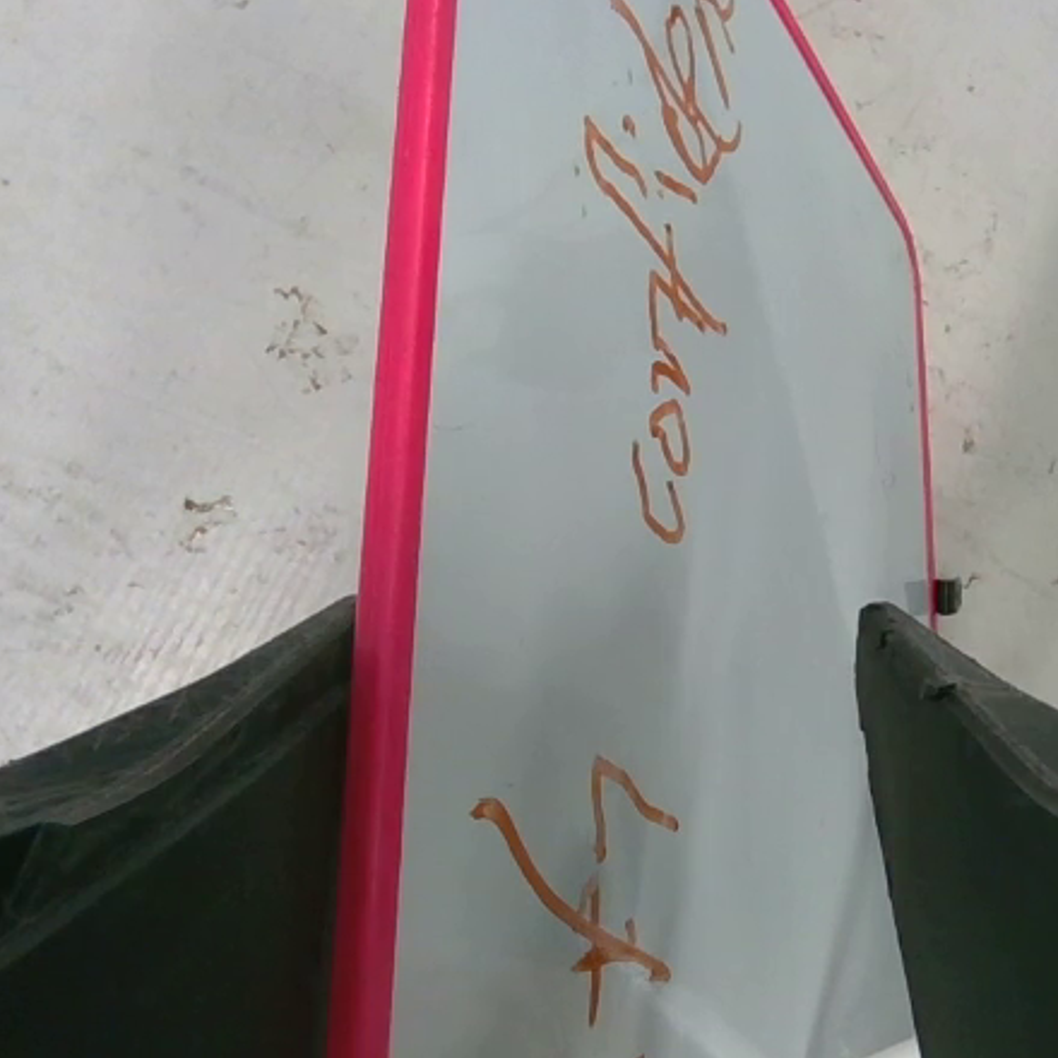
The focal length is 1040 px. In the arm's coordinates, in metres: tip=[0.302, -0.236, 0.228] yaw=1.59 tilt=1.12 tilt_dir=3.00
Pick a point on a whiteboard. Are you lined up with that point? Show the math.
Whiteboard: at (645, 491)
Going straight down, the gripper lands at: (599, 628)
Offset right in the picture ≈ 0.011 m
Offset up in the picture ≈ 0.025 m
Picture right, in the arm's axes = (cos(yaw), sin(yaw)) = (cos(1.59), sin(1.59)) = (-0.019, 1.000)
Picture up, in the arm's axes = (-sin(yaw), cos(yaw)) = (-1.000, -0.019)
Move = offset right × picture right + offset up × picture up = 0.011 × (-0.019, 1.000) + 0.025 × (-1.000, -0.019) = (-0.025, 0.011) m
Goal = tip + move = (0.302, -0.236) + (-0.025, 0.011) = (0.277, -0.225) m
Length of the move = √((-0.025)² + 0.011²) = 0.027 m
Lined up (within 0.02 m)? 0.027 ≥ 0.02, so no
